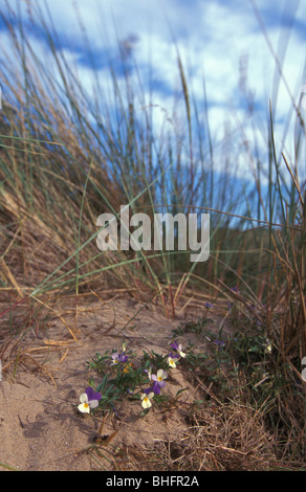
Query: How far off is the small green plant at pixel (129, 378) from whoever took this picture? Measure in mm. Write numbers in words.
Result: five hundred thirty-seven millimetres
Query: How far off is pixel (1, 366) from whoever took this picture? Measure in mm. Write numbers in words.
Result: five hundred seventy-two millimetres
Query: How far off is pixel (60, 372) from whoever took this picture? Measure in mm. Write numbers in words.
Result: five hundred sixty-nine millimetres
